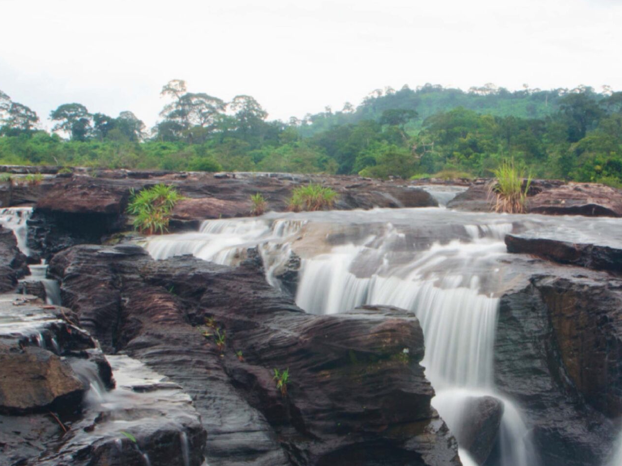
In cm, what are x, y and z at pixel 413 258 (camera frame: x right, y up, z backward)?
(160, -40, -1179)

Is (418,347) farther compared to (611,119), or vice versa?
(611,119)

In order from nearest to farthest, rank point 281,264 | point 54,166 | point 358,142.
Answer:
point 281,264
point 54,166
point 358,142

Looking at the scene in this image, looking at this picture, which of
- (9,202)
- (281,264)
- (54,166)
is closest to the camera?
(281,264)

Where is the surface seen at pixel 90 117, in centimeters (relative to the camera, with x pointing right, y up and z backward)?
(-1961, 1028, -7380)

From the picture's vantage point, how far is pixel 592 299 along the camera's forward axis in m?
8.58

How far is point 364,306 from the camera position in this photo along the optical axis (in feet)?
27.3

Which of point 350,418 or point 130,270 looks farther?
point 130,270

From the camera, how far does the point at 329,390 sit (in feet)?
24.0

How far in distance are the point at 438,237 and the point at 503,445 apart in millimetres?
5082

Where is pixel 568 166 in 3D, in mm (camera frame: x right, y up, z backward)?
(13753, 3587, -39588)

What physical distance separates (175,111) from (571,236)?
71.1 metres

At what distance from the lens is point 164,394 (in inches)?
238

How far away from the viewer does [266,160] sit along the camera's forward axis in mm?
52204

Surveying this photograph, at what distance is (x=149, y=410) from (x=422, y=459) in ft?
9.04

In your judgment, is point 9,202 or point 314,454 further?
point 9,202

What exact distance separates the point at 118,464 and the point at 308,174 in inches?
1134

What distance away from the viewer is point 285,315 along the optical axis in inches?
341

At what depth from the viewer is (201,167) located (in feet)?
127

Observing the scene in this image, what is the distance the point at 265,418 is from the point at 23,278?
17.9 feet

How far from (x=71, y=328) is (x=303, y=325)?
247 cm

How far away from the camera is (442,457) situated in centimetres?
705

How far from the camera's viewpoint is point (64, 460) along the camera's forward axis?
4750mm
